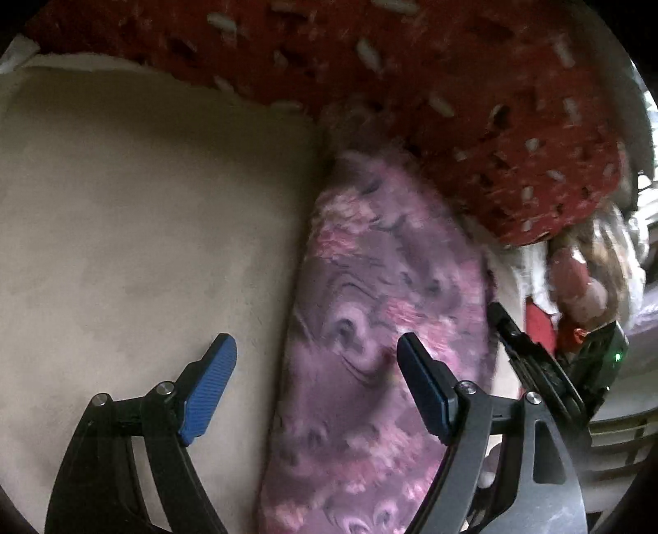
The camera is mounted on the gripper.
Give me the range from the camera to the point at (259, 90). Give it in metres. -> 0.218 m.
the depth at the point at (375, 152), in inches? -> 5.8 in.
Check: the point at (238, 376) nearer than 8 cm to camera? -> No.
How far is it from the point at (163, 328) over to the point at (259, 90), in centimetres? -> 25.0 cm.
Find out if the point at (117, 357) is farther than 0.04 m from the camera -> Yes.
